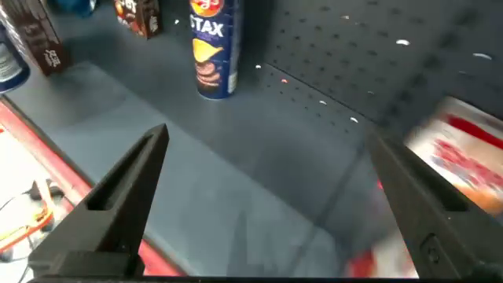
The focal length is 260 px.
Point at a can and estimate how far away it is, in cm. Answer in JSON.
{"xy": [215, 14], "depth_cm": 31.8}
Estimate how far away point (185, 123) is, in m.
0.412
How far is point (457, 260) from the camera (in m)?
0.068
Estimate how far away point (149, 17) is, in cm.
48.0
